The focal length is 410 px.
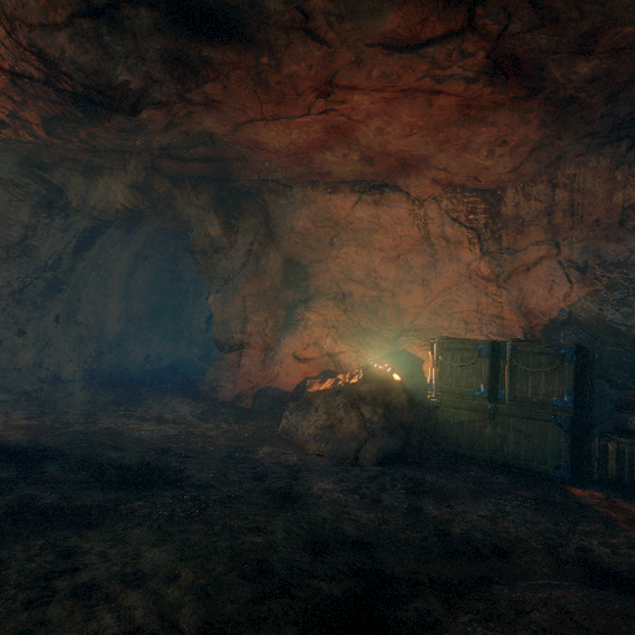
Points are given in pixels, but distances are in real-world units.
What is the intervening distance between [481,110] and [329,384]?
5.29m

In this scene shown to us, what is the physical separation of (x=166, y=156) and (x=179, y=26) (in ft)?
12.9

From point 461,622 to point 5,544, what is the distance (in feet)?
10.2

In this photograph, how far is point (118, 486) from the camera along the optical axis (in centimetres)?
453

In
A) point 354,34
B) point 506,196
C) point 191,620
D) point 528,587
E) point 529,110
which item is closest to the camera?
point 191,620

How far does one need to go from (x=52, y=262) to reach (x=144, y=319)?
6.14 meters

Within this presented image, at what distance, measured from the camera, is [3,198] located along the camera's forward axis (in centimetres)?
1055

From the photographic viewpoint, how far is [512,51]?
4.42m

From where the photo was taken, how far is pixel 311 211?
31.2 ft

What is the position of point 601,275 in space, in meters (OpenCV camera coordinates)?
(5.30, -0.78, 7.44)

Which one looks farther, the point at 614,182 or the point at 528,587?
the point at 614,182

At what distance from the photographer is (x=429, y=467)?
18.1 feet

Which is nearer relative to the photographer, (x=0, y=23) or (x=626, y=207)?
(x=0, y=23)

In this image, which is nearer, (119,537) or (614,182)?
(119,537)

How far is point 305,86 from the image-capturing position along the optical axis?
542cm

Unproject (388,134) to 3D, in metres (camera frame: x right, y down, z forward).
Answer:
(1.15, -2.96, 6.69)

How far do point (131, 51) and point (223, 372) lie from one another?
6.91m

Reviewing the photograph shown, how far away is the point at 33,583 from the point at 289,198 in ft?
27.7

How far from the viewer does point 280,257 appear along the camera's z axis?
10967 millimetres

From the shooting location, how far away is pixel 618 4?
3.68 metres

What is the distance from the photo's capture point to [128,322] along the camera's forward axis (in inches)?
665

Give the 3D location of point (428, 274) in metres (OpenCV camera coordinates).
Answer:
(2.72, -1.06, 10.01)

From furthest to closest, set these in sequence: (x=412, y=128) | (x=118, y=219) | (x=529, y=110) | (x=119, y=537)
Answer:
1. (x=118, y=219)
2. (x=412, y=128)
3. (x=529, y=110)
4. (x=119, y=537)
